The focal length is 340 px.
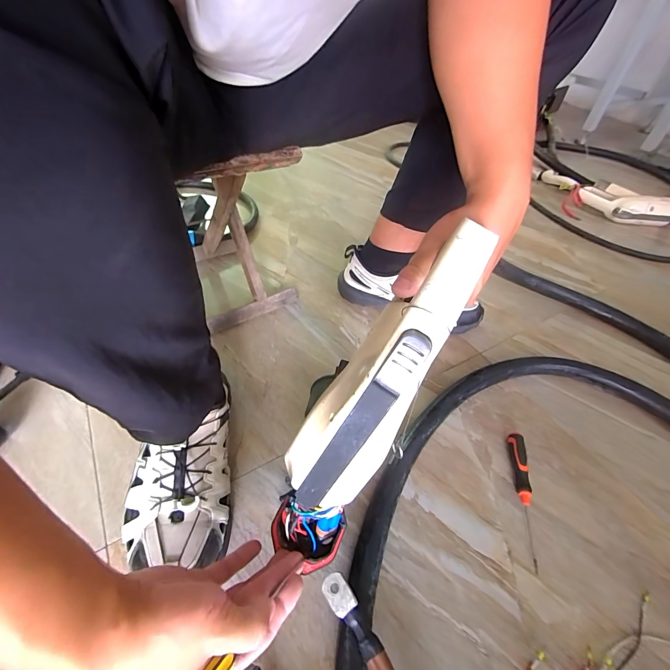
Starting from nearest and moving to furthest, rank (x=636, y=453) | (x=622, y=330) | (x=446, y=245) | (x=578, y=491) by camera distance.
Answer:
(x=446, y=245) → (x=578, y=491) → (x=636, y=453) → (x=622, y=330)

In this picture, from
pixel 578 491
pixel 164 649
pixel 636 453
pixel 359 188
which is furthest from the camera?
pixel 359 188

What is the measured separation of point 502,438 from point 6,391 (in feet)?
2.310

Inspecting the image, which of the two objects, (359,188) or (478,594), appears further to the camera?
(359,188)

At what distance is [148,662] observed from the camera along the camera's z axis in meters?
0.204

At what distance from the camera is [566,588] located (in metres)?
0.382

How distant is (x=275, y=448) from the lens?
1.514 ft

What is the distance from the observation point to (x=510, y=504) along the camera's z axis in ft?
1.420

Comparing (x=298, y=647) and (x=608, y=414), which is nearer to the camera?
(x=298, y=647)

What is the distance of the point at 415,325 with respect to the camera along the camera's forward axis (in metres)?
0.207

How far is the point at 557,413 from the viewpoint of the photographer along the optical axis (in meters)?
0.562

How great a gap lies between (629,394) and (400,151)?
113.8cm

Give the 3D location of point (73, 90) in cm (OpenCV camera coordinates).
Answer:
(-8.8, -8.2, 11.4)

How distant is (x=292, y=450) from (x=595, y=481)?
17.55 inches

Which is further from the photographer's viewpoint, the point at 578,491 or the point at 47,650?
the point at 578,491

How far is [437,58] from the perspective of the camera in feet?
1.005

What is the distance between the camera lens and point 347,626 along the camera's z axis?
1.037 feet

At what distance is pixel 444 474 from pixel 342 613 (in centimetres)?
21.2

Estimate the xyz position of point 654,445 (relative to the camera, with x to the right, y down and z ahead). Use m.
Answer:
(0.484, 0.167, 0.515)

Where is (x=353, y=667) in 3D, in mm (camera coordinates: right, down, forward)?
(16, 292, 299)

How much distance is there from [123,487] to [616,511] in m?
0.623

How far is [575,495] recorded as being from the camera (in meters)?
0.450

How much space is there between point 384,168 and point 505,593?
1.197 meters
